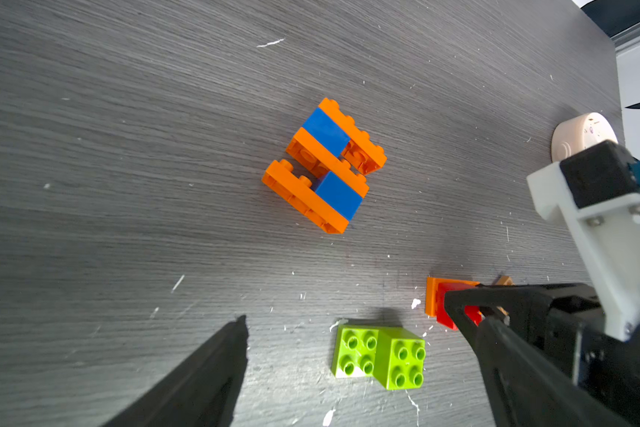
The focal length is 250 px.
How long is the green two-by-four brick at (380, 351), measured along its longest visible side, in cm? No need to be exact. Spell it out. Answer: Seven centimetres.
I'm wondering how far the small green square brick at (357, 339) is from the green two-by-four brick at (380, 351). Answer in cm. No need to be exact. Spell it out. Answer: Two centimetres.
